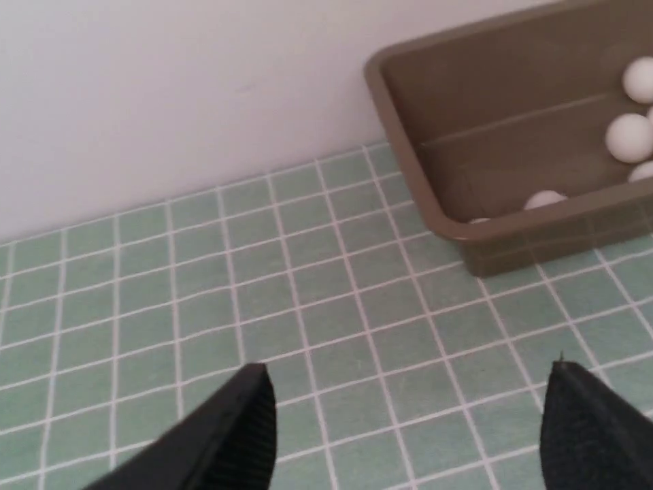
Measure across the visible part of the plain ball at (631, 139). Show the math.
Actual size: about 4.1 cm
Edge pixels: (631, 113), (631, 162)
Apparent size = 162 - 113 = 49 px
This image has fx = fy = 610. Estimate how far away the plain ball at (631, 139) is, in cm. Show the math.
Depth = focal length * actual size / apparent size = 610 * 4.1 / 49 = 51.0 cm
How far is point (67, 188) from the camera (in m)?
0.549
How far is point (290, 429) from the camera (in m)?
0.416
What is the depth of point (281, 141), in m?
0.573
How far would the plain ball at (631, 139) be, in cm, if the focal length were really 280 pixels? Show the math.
Depth = focal length * actual size / apparent size = 280 * 4.1 / 49 = 23.4 cm
